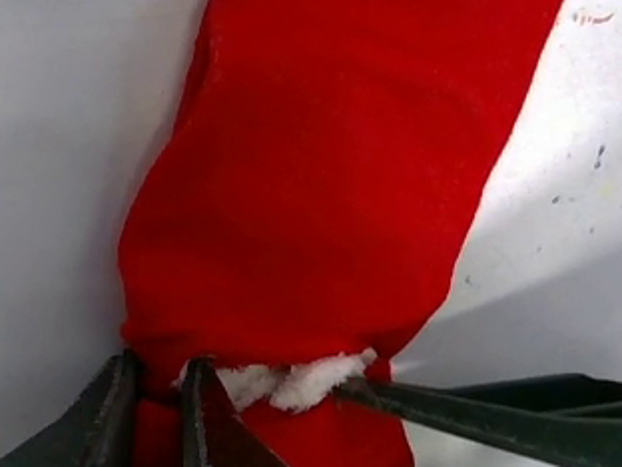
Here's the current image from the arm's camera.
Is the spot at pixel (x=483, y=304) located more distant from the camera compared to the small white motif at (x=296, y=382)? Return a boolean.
True
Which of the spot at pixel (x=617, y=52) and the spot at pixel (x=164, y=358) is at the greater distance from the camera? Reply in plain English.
It would be the spot at pixel (x=617, y=52).
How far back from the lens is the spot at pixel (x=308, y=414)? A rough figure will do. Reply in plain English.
Somewhere near 7 inches.
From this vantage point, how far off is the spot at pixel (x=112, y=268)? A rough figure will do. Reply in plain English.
It's about 5 inches away.
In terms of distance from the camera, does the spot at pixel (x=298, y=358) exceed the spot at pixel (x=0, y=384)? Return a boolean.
True
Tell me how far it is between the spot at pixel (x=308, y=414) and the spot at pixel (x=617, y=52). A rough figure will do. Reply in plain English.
roughly 4 inches
